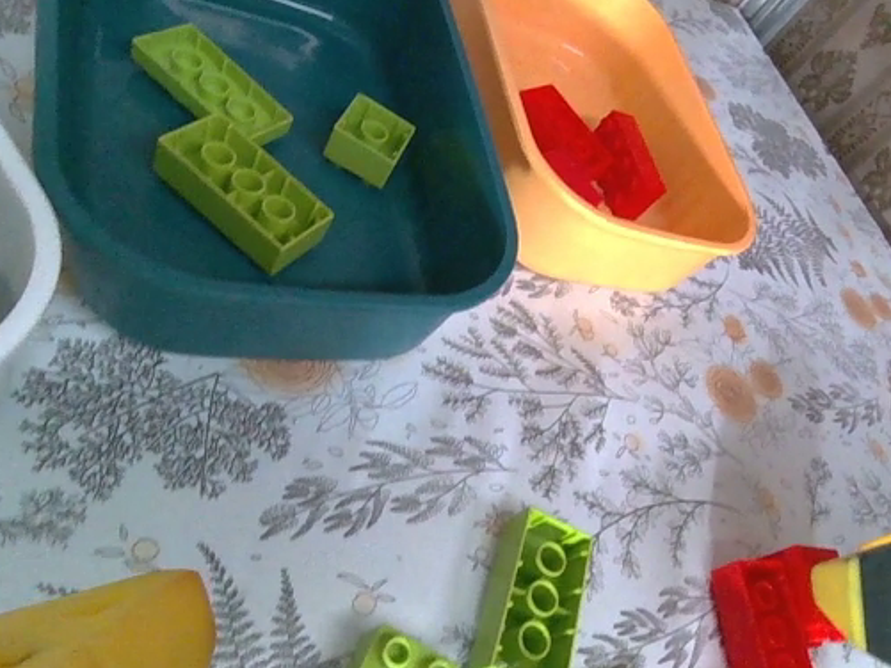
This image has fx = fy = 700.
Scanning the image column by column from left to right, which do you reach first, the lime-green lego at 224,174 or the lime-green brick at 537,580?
The lime-green lego.
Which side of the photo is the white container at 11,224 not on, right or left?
Right.
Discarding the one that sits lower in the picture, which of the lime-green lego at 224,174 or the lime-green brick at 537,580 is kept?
The lime-green lego.
